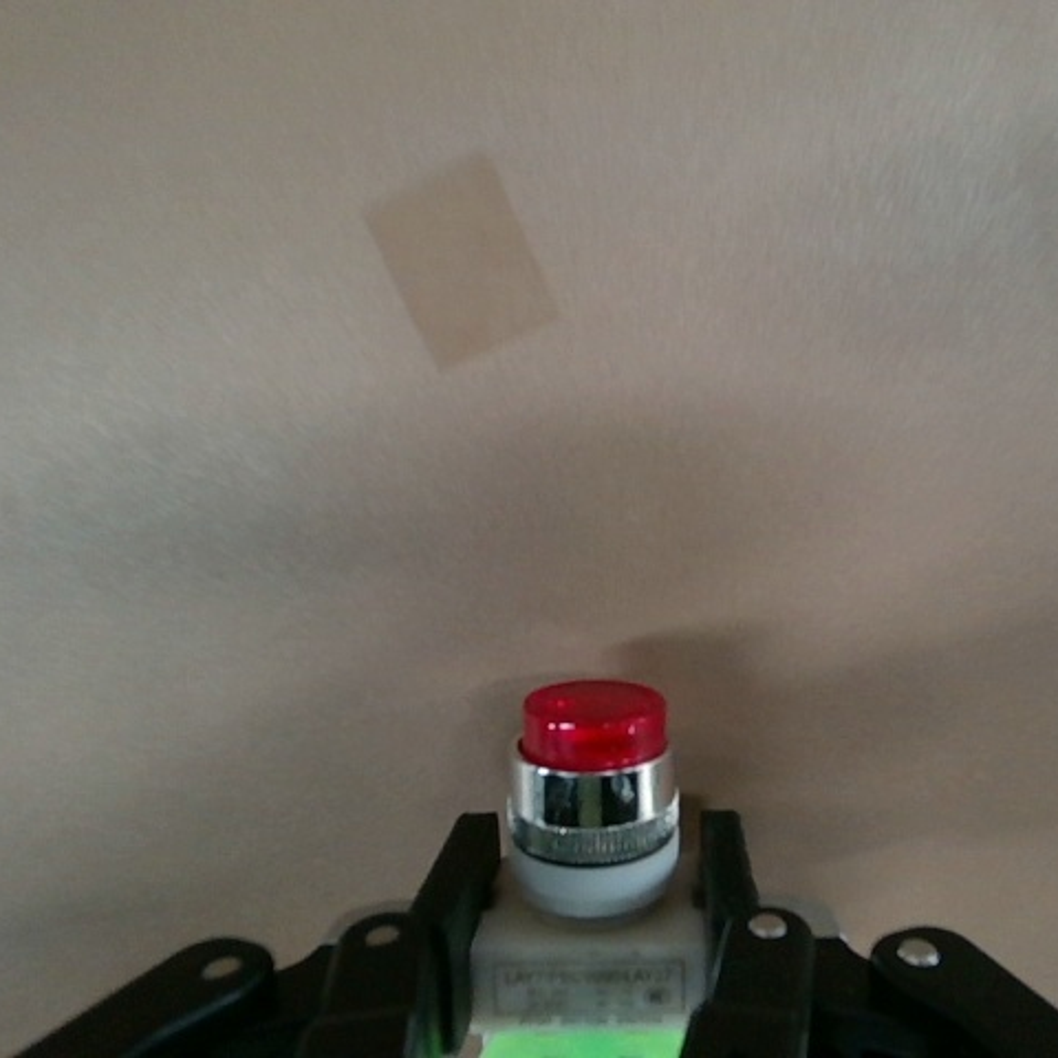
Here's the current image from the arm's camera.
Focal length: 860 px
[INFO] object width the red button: 2.2 cm
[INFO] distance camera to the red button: 13.2 cm
